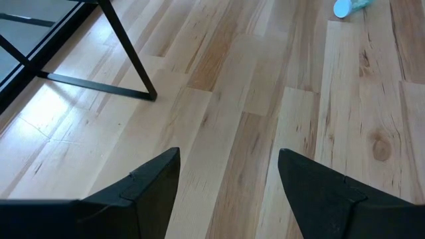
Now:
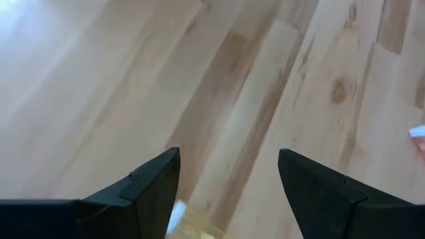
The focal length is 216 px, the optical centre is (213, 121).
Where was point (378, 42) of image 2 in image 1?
[405, 79]
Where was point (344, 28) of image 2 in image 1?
[361, 76]
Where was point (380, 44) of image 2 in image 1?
[408, 81]
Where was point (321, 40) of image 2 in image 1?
[340, 95]
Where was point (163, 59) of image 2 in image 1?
[185, 157]
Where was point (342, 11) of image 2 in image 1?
[352, 60]
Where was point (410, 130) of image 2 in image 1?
out of view
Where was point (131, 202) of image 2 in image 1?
on the gripper
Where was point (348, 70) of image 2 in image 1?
[381, 118]
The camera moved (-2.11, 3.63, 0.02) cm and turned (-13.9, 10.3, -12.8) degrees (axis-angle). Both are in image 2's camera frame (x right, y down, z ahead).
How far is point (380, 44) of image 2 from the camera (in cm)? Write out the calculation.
In image 1: (408, 81)
Lens distortion: small
With the camera's turn undone = (408, 81) rotated by (13.9, -10.3, 12.8) degrees = (363, 71)
Disparity in y = 71 - 44 = 27 px
Pixels from centre = 71 - 121 = -50 px
Depth = (focal length * move down - pixels from centre * move ahead) / disparity = (216 * 3.63 - (-50) * 0.02) / 27 = (784.08 - (-1)) / 27 = 785.08 / 27 = 29.1 cm
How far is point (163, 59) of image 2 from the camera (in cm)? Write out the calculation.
In image 1: (185, 157)
Lens distortion: small
With the camera's turn undone = (185, 157) rotated by (13.9, -10.3, 12.8) degrees = (143, 93)
Disparity in y = 93 - 59 = 34 px
Pixels from centre = 93 - 121 = -28 px
Depth = (focal length * move down - pixels from centre * move ahead) / disparity = (216 * 3.63 - (-28) * 0.02) / 34 = (784.08 - (-0.56)) / 34 = 784.64 / 34 = 23.1 cm
